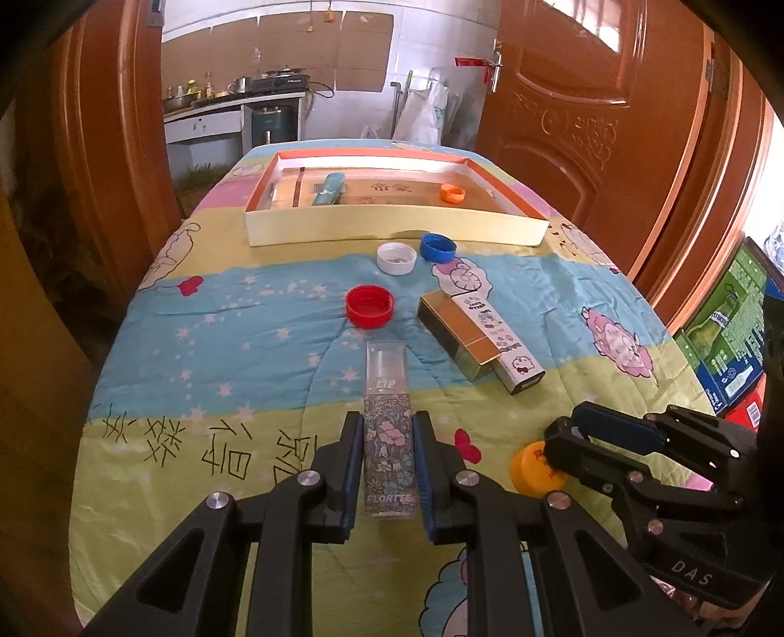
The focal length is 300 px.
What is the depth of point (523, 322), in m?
0.204
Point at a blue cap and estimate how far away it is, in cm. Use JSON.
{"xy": [439, 248], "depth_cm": 25.2}
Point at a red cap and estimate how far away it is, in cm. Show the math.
Location: (368, 304)
Endpoints: (346, 306), (393, 306)
Size in the image = 393 - 346 = 47 px
Actual size: about 3.0 cm
Depth = focal length * actual size / size in the image = 300 * 3.0 / 47 = 19.1 cm
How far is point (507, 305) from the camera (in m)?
0.215
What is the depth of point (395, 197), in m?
0.316
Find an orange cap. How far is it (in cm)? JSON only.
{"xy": [534, 478], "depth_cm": 12.0}
